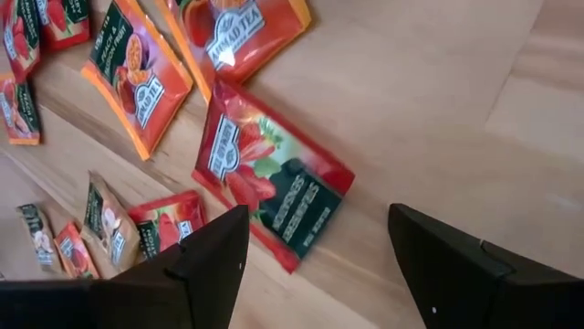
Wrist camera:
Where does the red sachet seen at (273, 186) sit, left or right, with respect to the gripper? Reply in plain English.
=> Confirmed: left.
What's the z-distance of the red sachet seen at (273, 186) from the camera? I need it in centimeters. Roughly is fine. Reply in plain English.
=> It's roughly 13 centimeters from the lens.
